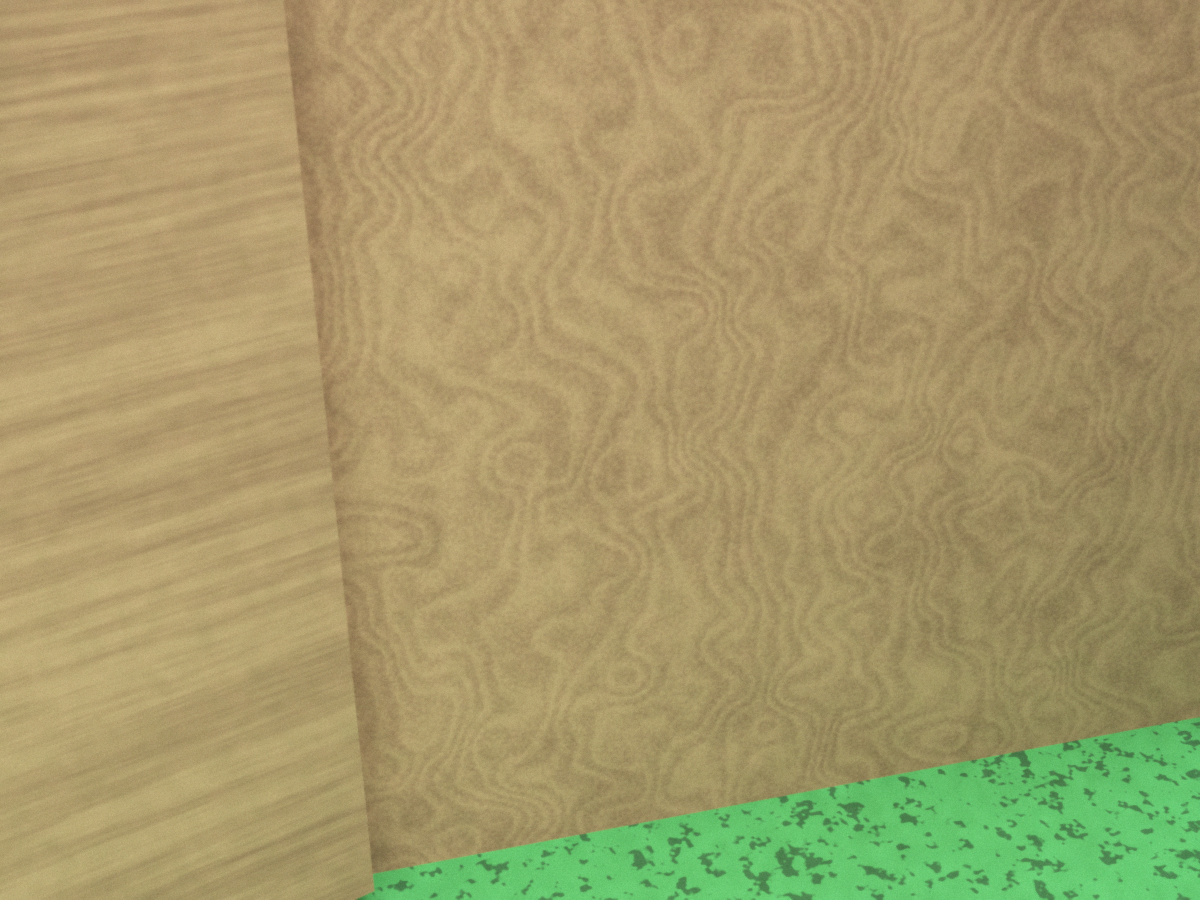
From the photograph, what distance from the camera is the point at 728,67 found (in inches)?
13.89

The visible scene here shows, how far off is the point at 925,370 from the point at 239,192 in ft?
0.566

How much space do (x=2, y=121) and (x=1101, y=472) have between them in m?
0.282

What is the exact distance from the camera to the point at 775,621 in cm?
42.3

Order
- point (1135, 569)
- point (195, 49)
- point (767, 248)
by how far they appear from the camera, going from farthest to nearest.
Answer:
1. point (1135, 569)
2. point (767, 248)
3. point (195, 49)

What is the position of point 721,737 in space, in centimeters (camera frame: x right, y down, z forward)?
(3.2, 7.7, 43.5)

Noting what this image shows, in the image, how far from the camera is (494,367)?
0.370 metres

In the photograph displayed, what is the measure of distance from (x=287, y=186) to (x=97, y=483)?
0.232 feet

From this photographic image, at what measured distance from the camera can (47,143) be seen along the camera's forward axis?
0.298 metres

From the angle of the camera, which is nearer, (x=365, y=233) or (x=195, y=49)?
(x=195, y=49)

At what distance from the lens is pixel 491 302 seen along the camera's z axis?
363mm

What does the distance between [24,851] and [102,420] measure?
99mm

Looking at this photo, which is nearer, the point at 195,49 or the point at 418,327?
the point at 195,49

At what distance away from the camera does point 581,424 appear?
0.382 m

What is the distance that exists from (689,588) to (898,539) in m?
0.057

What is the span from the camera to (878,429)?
40.5 centimetres

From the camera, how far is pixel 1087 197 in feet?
1.282

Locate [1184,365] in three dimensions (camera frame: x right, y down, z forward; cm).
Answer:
(15.0, -2.2, 42.0)

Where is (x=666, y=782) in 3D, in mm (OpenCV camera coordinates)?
(18, 89, 437)

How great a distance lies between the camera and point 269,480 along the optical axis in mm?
351

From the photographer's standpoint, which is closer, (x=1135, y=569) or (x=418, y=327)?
(x=418, y=327)

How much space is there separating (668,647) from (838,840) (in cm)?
7.2

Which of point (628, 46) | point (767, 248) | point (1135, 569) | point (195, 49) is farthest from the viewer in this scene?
point (1135, 569)
